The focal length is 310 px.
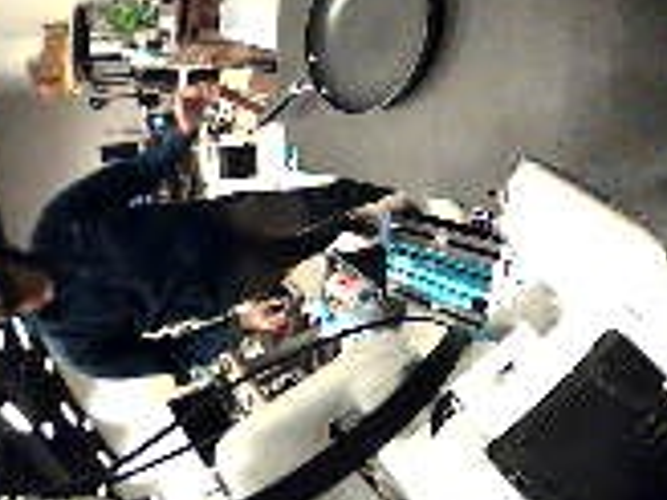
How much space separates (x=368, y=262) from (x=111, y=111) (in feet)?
19.470

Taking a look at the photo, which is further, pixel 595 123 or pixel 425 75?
pixel 425 75

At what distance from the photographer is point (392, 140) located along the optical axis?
444 millimetres

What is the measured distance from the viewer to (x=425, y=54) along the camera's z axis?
31.3cm

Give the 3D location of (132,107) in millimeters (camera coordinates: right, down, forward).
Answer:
(-3914, -2410, 4975)

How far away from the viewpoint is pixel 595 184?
0.244 meters

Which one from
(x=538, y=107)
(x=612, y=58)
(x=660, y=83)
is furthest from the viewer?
(x=538, y=107)

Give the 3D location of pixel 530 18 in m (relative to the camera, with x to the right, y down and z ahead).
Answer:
(0.210, -0.244, 0.229)

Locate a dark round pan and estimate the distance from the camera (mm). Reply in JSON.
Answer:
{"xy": [372, 26], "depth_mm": 395}

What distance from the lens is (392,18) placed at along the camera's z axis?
0.360 metres

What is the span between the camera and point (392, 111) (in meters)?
0.426

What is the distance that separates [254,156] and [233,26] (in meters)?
2.046

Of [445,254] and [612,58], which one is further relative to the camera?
[445,254]

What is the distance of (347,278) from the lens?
1.582m

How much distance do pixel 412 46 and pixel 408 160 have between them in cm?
16.5

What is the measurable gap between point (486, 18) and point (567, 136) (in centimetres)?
17.4

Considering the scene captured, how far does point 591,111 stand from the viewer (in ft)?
0.727

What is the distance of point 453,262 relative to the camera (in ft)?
1.710
